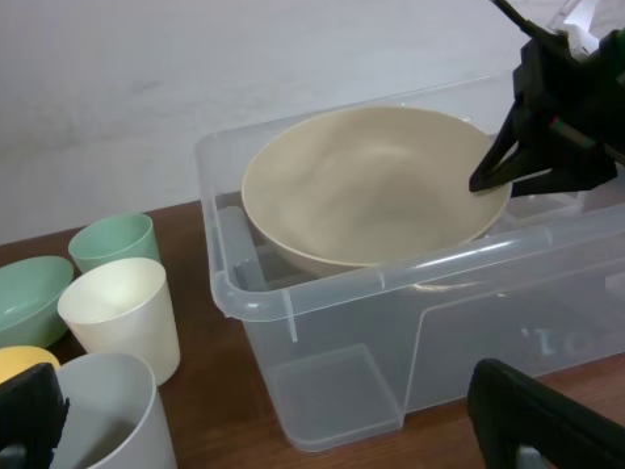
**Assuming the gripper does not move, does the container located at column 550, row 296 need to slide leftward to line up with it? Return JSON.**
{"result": true}

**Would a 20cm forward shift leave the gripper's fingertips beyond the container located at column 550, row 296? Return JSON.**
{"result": true}

